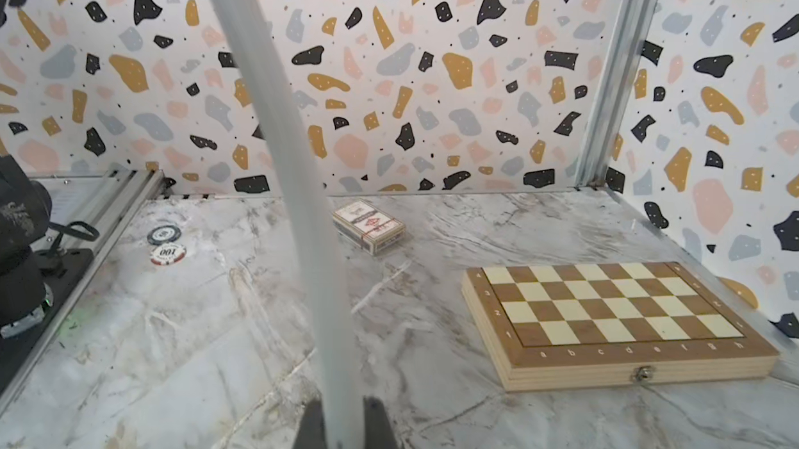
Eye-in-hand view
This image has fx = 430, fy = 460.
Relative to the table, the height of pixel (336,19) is 22 cm.
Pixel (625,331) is 3 cm above the table.
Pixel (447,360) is 0 cm above the table.
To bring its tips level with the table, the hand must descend 23 cm.
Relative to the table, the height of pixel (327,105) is 10 cm.
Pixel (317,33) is 20 cm above the table.
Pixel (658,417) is 0 cm above the table.
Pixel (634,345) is 3 cm above the table.
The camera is 31 cm above the table.
